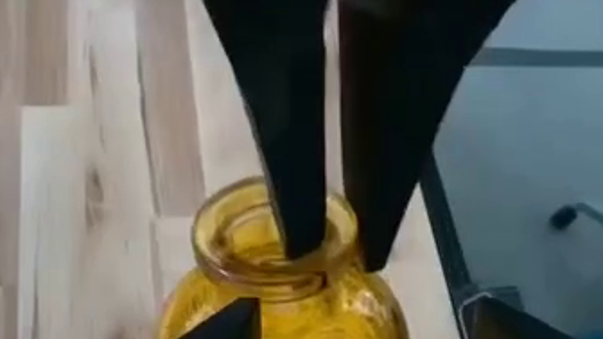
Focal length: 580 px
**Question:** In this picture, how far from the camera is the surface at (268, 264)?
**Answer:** 114 millimetres.

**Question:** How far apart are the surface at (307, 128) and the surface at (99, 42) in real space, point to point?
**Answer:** 454 millimetres.

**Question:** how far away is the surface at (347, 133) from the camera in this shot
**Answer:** 114 millimetres.

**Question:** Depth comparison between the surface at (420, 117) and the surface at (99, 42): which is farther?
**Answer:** The surface at (99, 42).

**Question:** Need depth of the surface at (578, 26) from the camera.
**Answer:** 2110 millimetres.

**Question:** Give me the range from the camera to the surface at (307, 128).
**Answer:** 100 millimetres.

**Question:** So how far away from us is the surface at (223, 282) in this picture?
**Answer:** 114 millimetres.

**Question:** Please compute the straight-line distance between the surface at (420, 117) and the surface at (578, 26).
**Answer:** 2290 millimetres.

